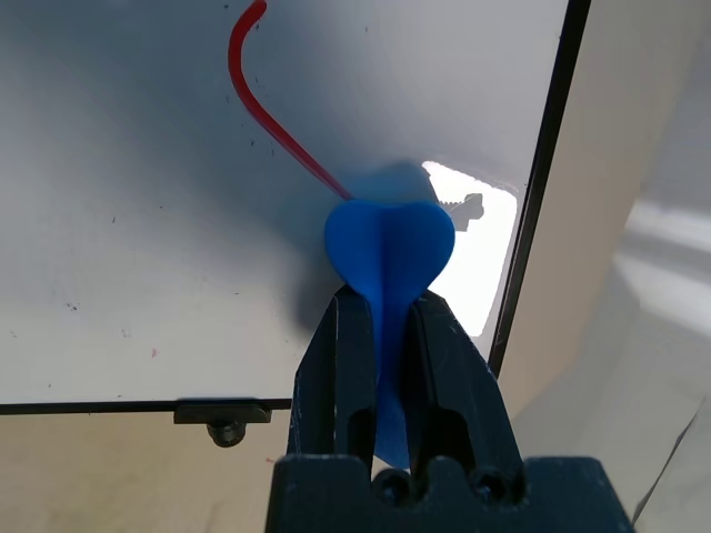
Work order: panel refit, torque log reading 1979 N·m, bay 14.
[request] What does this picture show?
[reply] A black gripper pinches a soft blue object over a white, dark-edged board that has a curved red line on it and a bright patch of light.
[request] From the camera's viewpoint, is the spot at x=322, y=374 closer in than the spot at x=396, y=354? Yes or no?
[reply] yes
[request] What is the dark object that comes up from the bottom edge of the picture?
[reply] It is a black two-fingered robot gripper.
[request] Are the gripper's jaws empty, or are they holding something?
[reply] They are closed around a soft blue object.
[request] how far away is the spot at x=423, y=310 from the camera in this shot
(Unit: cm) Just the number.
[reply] 10.5
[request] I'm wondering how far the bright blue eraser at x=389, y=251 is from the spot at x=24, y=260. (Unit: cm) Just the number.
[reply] 10.9
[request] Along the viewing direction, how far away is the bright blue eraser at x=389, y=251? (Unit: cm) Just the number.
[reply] 11.1
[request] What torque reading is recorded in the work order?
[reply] 1979 N·m
